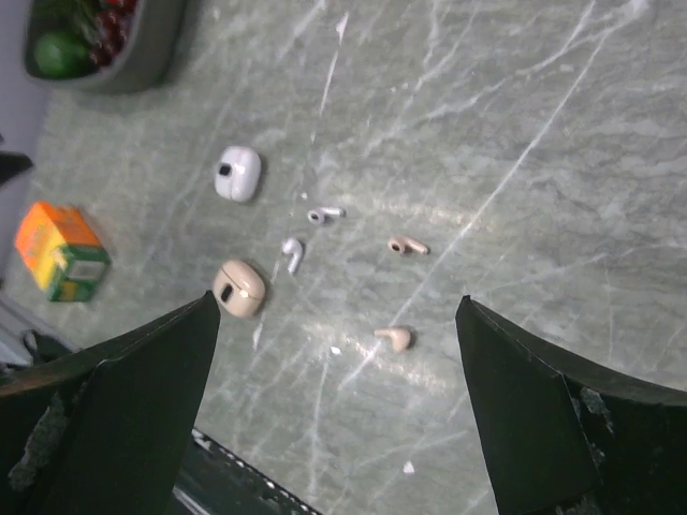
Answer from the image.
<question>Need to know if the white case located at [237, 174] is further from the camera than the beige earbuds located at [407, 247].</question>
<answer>yes</answer>
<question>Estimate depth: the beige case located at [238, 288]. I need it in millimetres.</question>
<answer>~387 millimeters</answer>
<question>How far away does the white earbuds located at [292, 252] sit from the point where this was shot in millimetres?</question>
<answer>~381 millimeters</answer>
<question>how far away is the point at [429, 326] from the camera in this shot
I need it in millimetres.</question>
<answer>~323 millimeters</answer>
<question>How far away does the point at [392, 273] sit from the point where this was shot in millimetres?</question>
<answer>~342 millimeters</answer>
